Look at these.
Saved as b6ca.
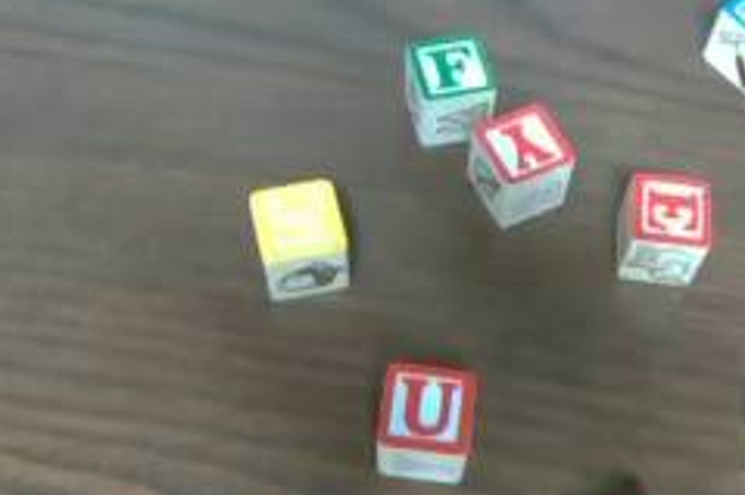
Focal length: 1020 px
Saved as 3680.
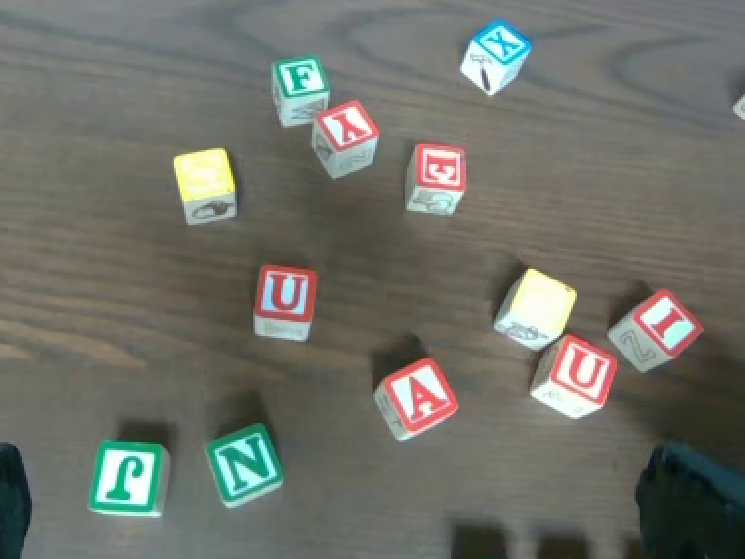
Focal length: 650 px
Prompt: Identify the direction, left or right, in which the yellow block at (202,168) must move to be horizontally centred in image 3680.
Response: right

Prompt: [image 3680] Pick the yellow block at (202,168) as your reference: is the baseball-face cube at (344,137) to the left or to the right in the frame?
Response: right

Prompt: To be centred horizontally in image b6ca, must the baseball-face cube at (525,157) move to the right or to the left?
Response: left

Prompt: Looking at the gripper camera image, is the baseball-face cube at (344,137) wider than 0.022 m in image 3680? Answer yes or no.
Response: yes

